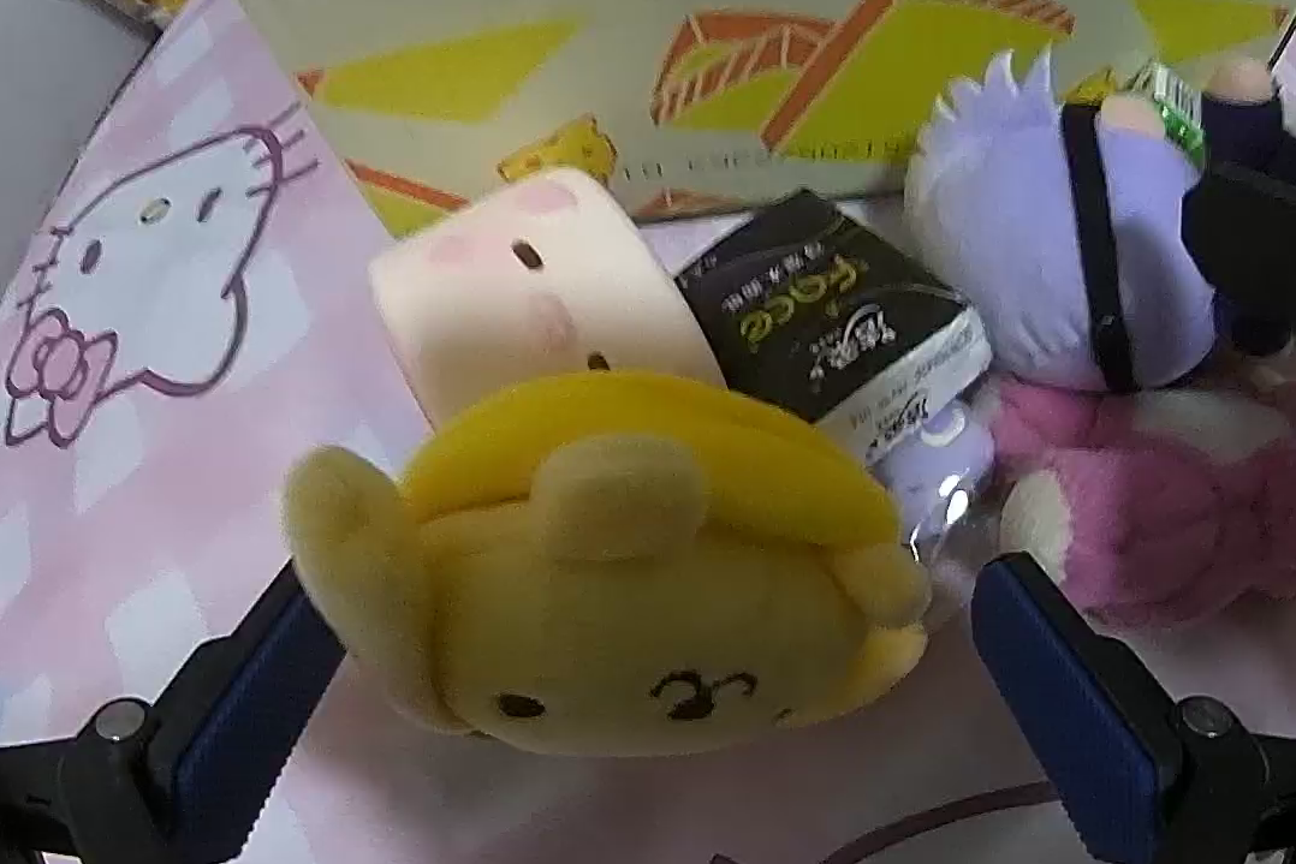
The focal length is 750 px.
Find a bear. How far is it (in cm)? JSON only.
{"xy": [1204, 501], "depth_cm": 10.4}
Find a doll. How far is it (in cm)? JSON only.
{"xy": [1070, 234], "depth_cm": 11.2}
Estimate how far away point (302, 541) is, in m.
0.075
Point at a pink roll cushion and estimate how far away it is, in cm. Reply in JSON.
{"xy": [529, 309], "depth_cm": 12.8}
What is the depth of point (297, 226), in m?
0.206
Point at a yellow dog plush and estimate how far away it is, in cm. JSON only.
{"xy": [624, 585], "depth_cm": 8.1}
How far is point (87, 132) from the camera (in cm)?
84.9
